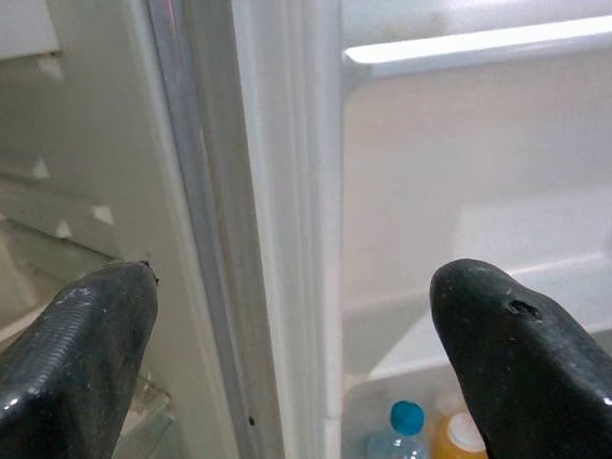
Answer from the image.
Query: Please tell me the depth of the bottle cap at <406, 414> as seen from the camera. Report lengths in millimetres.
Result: approximately 411 millimetres
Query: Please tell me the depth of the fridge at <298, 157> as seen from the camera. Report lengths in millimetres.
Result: approximately 220 millimetres
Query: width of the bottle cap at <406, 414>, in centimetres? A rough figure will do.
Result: approximately 3 centimetres
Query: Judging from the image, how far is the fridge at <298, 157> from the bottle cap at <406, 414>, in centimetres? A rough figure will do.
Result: approximately 30 centimetres
